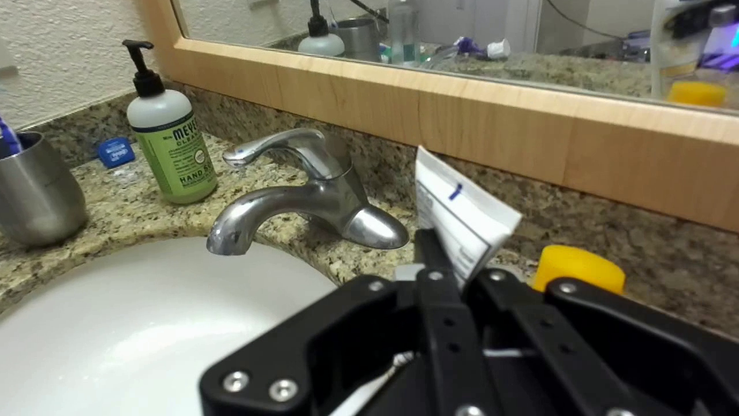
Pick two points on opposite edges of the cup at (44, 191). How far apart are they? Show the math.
Actual size ≈ 11.9 cm
Endpoints: (44, 136), (44, 247)
Apparent size = 247 − 136 = 111 px
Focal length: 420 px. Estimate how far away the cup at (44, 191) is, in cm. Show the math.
Distance = focal length × actual size ÷ apparent size = 420 × 11.9 ÷ 111 = 45.0 cm
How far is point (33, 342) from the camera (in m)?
0.396
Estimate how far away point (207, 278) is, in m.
0.470
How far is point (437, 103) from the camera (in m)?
0.357
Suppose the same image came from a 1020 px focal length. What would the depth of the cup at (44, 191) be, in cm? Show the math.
Distance = focal length × actual size ÷ apparent size = 1020 × 11.9 ÷ 111 = 109.4 cm
